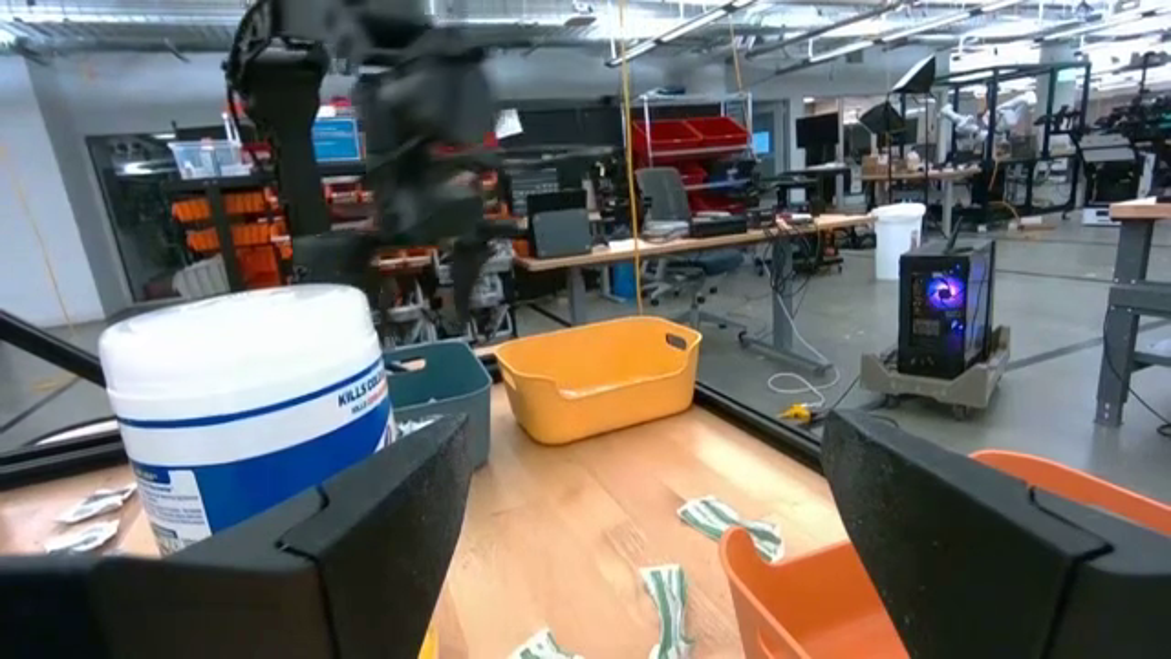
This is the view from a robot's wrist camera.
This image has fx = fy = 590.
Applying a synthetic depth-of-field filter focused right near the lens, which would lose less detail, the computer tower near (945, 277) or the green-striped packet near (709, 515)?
The green-striped packet
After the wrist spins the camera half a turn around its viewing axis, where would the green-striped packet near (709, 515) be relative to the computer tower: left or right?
Right
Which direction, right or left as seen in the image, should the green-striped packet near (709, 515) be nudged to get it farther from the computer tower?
Left
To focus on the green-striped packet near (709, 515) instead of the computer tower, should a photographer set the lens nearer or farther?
Nearer
